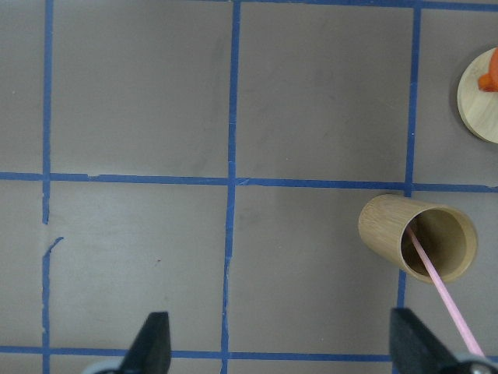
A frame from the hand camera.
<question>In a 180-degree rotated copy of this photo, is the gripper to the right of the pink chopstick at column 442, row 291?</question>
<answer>yes</answer>
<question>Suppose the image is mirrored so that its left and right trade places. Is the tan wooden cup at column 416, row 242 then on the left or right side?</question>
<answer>left</answer>
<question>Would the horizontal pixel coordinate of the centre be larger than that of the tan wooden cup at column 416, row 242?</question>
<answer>no</answer>
